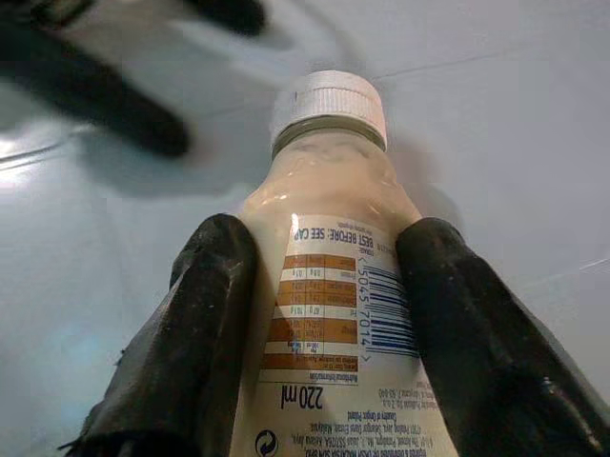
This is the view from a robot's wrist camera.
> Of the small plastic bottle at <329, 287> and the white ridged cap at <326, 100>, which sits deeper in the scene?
white ridged cap
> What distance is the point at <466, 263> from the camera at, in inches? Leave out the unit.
2.9
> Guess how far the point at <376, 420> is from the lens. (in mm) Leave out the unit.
71
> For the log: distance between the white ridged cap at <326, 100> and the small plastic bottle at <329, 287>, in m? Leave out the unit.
0.062
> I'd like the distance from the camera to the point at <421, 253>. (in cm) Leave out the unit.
8.1
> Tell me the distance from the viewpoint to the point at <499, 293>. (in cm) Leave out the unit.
6.6
